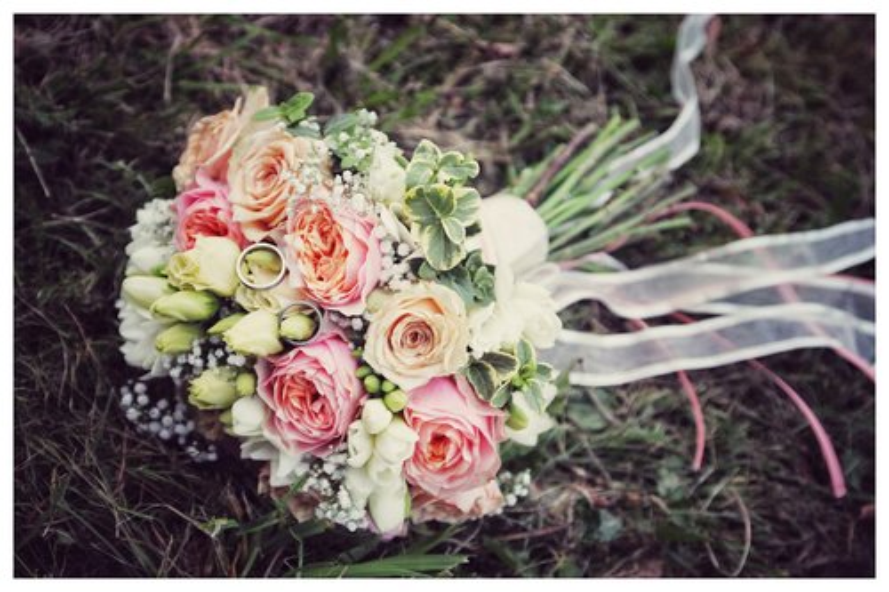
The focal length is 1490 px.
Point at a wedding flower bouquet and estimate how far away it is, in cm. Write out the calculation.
Location: (440, 301)
Endpoints: (120, 328), (866, 285)
Apparent size = sqrt((866 - 120)**2 + (328 - 285)**2) = 747 px
Actual size ~ 33.0 cm
Distance from the camera = focal length * actual size / apparent size = 1490 * 33.0 / 747 = 65.8 cm
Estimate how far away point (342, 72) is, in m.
0.84
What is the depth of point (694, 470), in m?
0.81
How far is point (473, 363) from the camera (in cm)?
64.8
